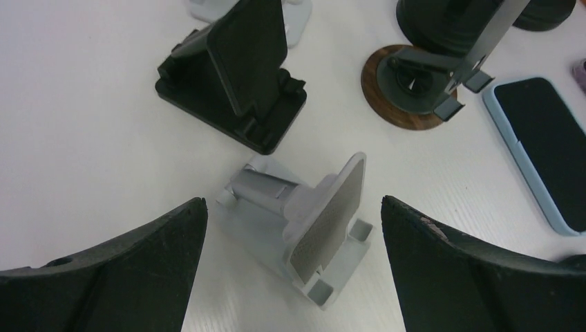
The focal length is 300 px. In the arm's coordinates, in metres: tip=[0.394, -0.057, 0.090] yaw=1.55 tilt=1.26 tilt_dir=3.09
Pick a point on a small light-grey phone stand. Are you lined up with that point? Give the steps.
Small light-grey phone stand: pixel (325, 221)
Where the gripper would land if lowered straight down: (293, 206)
Gap right in the image ≈ 0.014 m
Gap up in the image ≈ -0.010 m
Image right, in the arm's axes = (cos(yaw), sin(yaw)) = (cos(1.55), sin(1.55)) = (0.021, 1.000)
Image up, in the arm's axes = (-sin(yaw), cos(yaw)) = (-1.000, 0.021)
Move = gap right × image right + gap up × image up = 0.014 × (0.021, 1.000) + (-0.010) × (-1.000, 0.021) = (0.010, 0.014) m
Target = tip + move = (0.394, -0.057) + (0.010, 0.014) = (0.404, -0.043) m
Distance to move = √(0.010² + 0.014²) = 0.017 m
Lined up (within 0.02 m)? 0.017 < 0.02, so yes
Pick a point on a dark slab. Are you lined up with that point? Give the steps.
Dark slab: pixel (249, 48)
Where the gripper would land if lowered straight down: (293, 206)
Gap right in the image ≈ -0.027 m
Gap up in the image ≈ 0.096 m
Image right, in the arm's axes = (cos(yaw), sin(yaw)) = (cos(1.55), sin(1.55)) = (0.021, 1.000)
Image up, in the arm's axes = (-sin(yaw), cos(yaw)) = (-1.000, 0.021)
Move = gap right × image right + gap up × image up = -0.027 × (0.021, 1.000) + 0.096 × (-1.000, 0.021) = (-0.097, -0.025) m
Target = tip + move = (0.394, -0.057) + (-0.097, -0.025) = (0.297, -0.082) m
Distance to move = √((-0.097)² + (-0.025)²) = 0.100 m
Lined up (within 0.02 m)? 0.100 ≥ 0.02, so no
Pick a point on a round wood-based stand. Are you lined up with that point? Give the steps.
Round wood-based stand: pixel (414, 83)
Where the gripper would land if lowered straight down: (293, 206)
Gap right in the image ≈ 0.115 m
Gap up in the image ≈ 0.131 m
Image right, in the arm's axes = (cos(yaw), sin(yaw)) = (cos(1.55), sin(1.55)) = (0.021, 1.000)
Image up, in the arm's axes = (-sin(yaw), cos(yaw)) = (-1.000, 0.021)
Move = gap right × image right + gap up × image up = 0.115 × (0.021, 1.000) + 0.131 × (-1.000, 0.021) = (-0.129, 0.118) m
Target = tip + move = (0.394, -0.057) + (-0.129, 0.118) = (0.265, 0.061) m
Distance to move = √((-0.129)² + 0.118²) = 0.175 m
Lined up (within 0.02 m)? 0.175 ≥ 0.02, so no
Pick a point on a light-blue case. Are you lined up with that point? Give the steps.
Light-blue case: pixel (546, 145)
Where the gripper would land if lowered straight down: (293, 206)
Gap right in the image ≈ 0.235 m
Gap up in the image ≈ 0.078 m
Image right, in the arm's axes = (cos(yaw), sin(yaw)) = (cos(1.55), sin(1.55)) = (0.021, 1.000)
Image up, in the arm's axes = (-sin(yaw), cos(yaw)) = (-1.000, 0.021)
Move = gap right × image right + gap up × image up = 0.235 × (0.021, 1.000) + 0.078 × (-1.000, 0.021) = (-0.073, 0.237) m
Target = tip + move = (0.394, -0.057) + (-0.073, 0.237) = (0.321, 0.180) m
Distance to move = √((-0.073)² + 0.237²) = 0.248 m
Lined up (within 0.02 m)? 0.248 ≥ 0.02, so no
